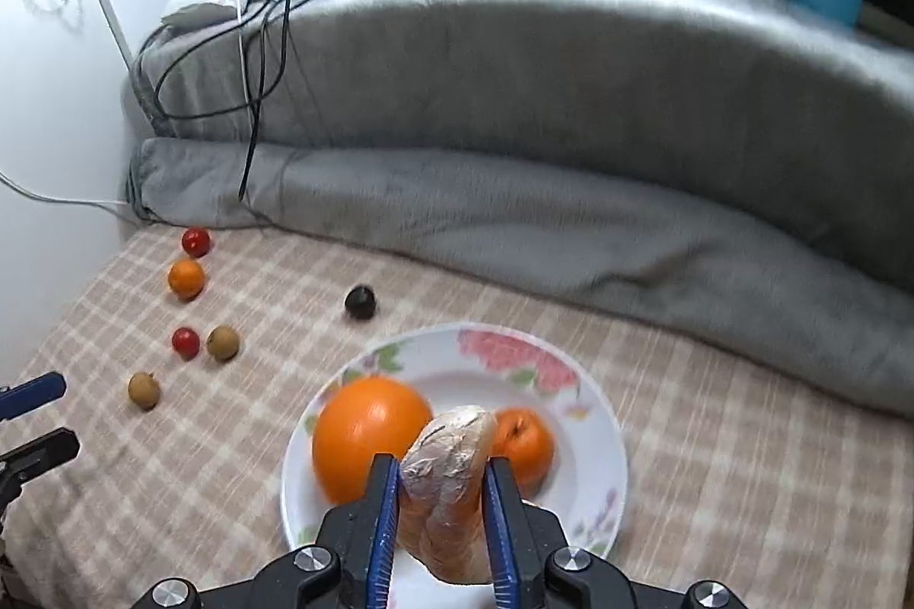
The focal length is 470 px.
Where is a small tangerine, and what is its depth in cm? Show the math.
Pixel: (527, 446)
Opposite edges: (497, 412), (548, 475)
Size in the image = √((548 - 497)² + (475 - 412)²) = 81 px
Real size ≈ 4.1 cm
Depth = focal length × real size / size in the image = 470 × 4.1 / 81 = 23.8 cm
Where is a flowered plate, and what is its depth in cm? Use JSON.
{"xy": [583, 419], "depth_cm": 23.5}
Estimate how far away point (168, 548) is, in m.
0.25
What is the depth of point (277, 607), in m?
0.06
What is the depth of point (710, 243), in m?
0.25
